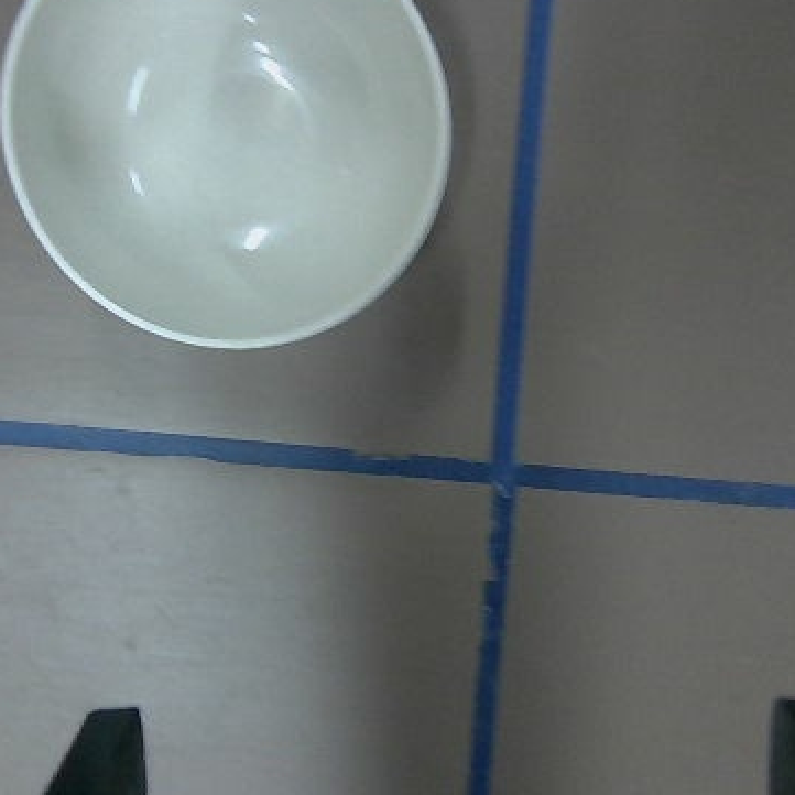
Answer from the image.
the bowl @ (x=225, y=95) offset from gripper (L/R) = Left: 0.072 metres
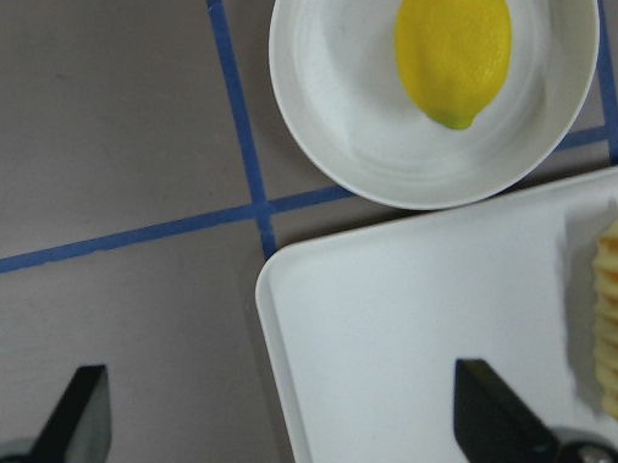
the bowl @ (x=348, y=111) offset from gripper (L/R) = Right: 0.061 metres
